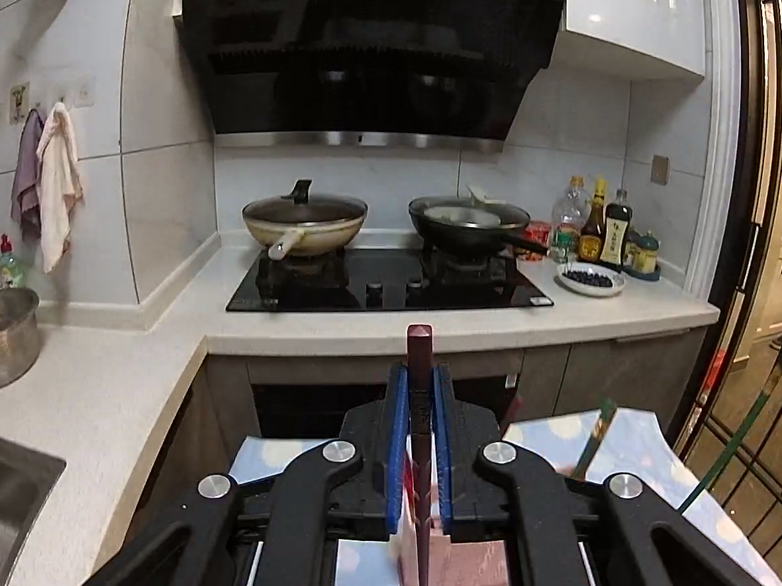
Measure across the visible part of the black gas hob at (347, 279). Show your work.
Real size ≈ 75.1 cm
Edges: (242, 280), (527, 278)
Size in the image = sqrt((527 - 242)^2 + (280 - 278)^2) = 285 px
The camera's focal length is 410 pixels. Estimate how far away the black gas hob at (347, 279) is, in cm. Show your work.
Depth = focal length * real size / size in the image = 410 * 75.1 / 285 = 108.0 cm
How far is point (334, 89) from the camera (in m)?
1.02
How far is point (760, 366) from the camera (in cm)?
197.4
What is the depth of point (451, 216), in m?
1.02
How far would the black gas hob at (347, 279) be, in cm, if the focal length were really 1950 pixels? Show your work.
Depth = focal length * real size / size in the image = 1950 * 75.1 / 285 = 513.8 cm
